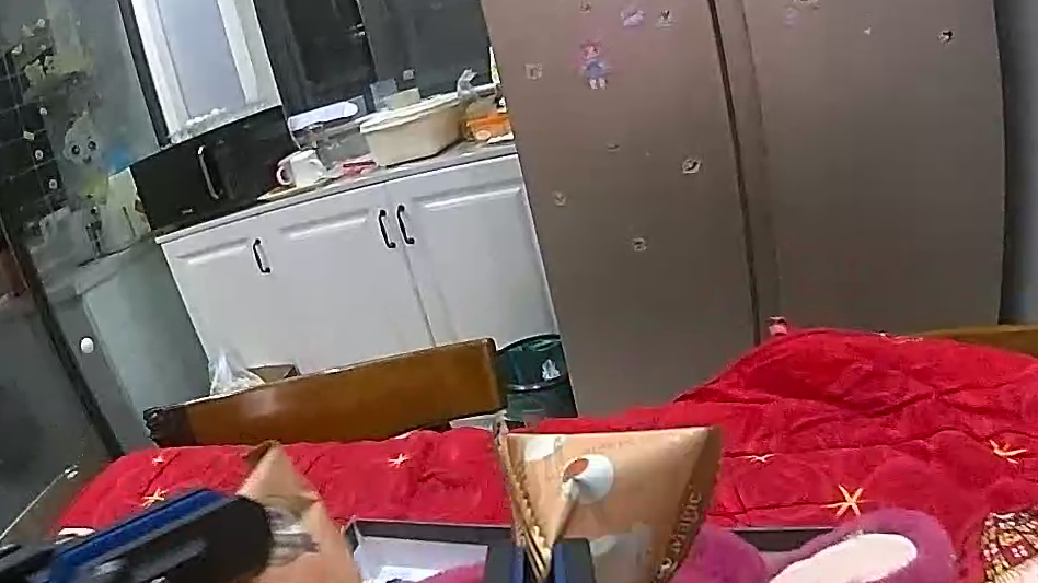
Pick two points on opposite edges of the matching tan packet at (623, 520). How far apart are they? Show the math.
True size ≈ 3.9 cm
Edges: (515, 522), (704, 519)
Apparent size = sqrt((704 - 515)^2 + (522 - 519)^2) = 189 px
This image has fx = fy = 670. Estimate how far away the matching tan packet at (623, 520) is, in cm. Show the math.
Distance = focal length * true size / apparent size = 670 * 3.9 / 189 = 13.8 cm
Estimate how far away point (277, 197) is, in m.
1.796
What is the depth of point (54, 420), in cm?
165.1
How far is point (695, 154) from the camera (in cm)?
109.4
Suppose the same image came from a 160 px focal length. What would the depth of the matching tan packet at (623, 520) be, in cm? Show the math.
Distance = focal length * true size / apparent size = 160 * 3.9 / 189 = 3.3 cm
